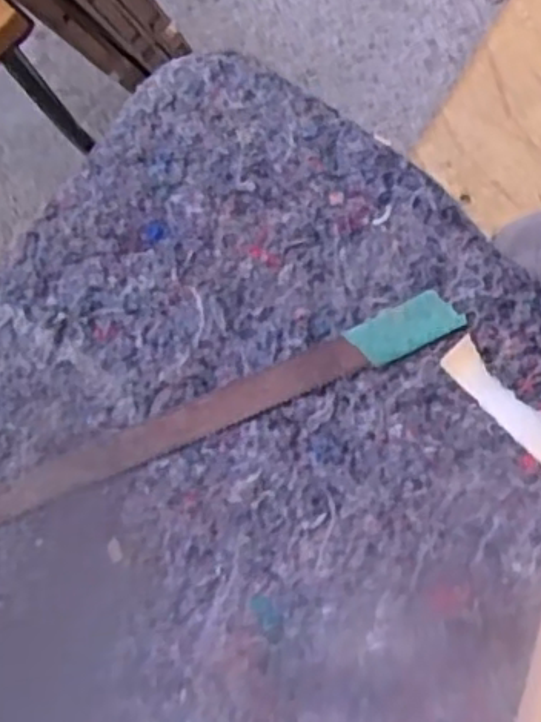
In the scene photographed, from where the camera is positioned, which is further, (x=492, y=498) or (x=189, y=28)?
(x=189, y=28)

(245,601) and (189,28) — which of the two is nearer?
(245,601)

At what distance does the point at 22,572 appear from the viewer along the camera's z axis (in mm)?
450

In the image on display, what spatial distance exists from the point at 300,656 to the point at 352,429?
110 millimetres

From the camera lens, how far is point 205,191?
47.8 centimetres

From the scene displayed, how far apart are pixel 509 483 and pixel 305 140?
8.41 inches

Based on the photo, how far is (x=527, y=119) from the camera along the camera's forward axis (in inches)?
48.21

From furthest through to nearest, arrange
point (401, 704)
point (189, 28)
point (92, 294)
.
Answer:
point (189, 28)
point (92, 294)
point (401, 704)

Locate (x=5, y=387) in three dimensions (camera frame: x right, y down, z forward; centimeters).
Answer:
(-13.8, 1.2, 46.8)

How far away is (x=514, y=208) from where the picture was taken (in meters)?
1.13

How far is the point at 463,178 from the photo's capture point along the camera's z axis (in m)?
1.14

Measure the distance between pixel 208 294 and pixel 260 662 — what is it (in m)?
0.18

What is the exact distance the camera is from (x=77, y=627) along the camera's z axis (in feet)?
1.45

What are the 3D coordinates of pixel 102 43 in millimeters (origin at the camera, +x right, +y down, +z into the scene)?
(-200, -378, 1007)

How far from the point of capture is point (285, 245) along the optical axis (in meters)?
0.47

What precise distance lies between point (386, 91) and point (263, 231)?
0.78 m

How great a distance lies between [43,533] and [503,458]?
0.764 ft

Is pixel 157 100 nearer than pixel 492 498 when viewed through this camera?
No

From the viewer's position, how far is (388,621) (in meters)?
0.44

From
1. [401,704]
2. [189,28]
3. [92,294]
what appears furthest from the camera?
[189,28]

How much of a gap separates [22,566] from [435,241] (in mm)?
267

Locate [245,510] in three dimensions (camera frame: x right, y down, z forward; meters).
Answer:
(-0.012, 0.073, 0.451)

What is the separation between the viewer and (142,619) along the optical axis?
0.44 m
